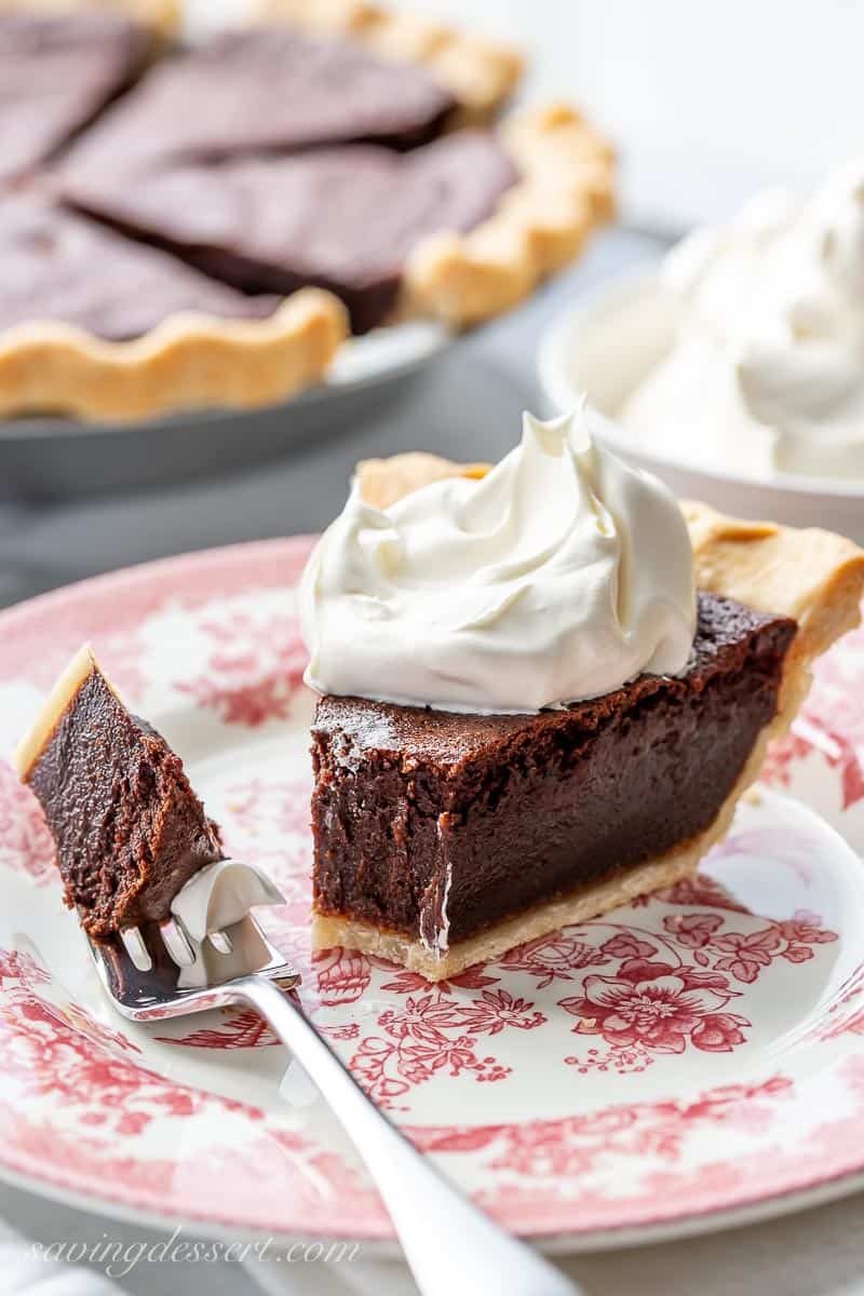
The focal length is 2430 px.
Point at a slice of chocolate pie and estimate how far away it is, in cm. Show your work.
Pixel: (310, 212)
Edge pixels: (69, 200), (496, 203)
Size in the image = √((496 − 69)² + (203 − 200)²) = 427 px
Actual size ≈ 10.6 cm
Distance from the camera = focal length × actual size / size in the image = 2430 × 10.6 / 427 = 60.3 cm
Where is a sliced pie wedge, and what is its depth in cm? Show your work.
Pixel: (112, 802)
Edge pixels: (66, 670), (157, 921)
Size in the image = √((157 − 66)² + (921 − 670)²) = 267 px
Actual size ≈ 4.0 cm
Distance from the camera = focal length × actual size / size in the image = 2430 × 4.0 / 267 = 36.4 cm
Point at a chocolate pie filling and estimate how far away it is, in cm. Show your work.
Pixel: (534, 784)
Edge pixels: (316, 866), (774, 699)
Size in the image = √((774 − 316)² + (866 − 699)²) = 487 px
Actual size ≈ 7.4 cm
Distance from the camera = focal length × actual size / size in the image = 2430 × 7.4 / 487 = 36.9 cm
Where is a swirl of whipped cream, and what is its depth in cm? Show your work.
Pixel: (502, 584)
Edge pixels: (305, 623), (689, 545)
Size in the image = √((689 − 305)² + (623 − 545)²) = 392 px
Actual size ≈ 5.9 cm
Distance from the camera = focal length × actual size / size in the image = 2430 × 5.9 / 392 = 36.6 cm
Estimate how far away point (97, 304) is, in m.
0.531
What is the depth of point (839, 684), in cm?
41.7
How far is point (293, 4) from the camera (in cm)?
73.7
